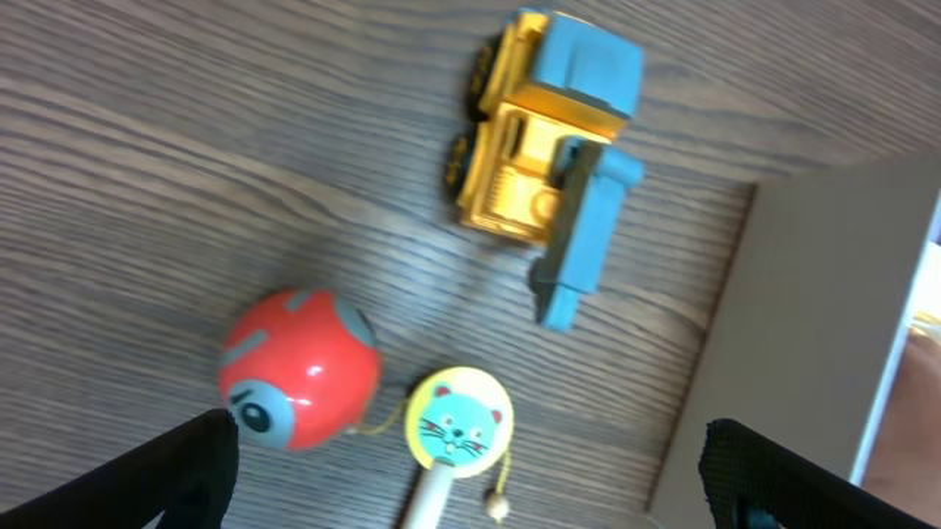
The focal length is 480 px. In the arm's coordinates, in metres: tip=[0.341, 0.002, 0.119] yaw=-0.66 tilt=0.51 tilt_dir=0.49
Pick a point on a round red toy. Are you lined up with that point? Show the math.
Round red toy: pixel (299, 375)
Where the gripper would land: (407, 339)
Error right in the picture: about -0.041 m
Error up in the picture: about -0.003 m
Picture right, in the arm's axes = (cos(yaw), sin(yaw)) = (cos(-0.66), sin(-0.66)) = (0.790, -0.613)
Picture up, in the arm's axes = (-sin(yaw), cos(yaw)) = (0.613, 0.790)
Move = error right * picture right + error up * picture up = -0.041 * (0.790, -0.613) + (-0.003) * (0.613, 0.790) = (-0.034, 0.023) m
New position = tip + move = (0.341, 0.002) + (-0.034, 0.023) = (0.307, 0.025) m
Distance to move = sqrt((-0.034)^2 + 0.023^2) = 0.041 m
Lined up (within 0.02 m)? 0.041 >= 0.02, so no
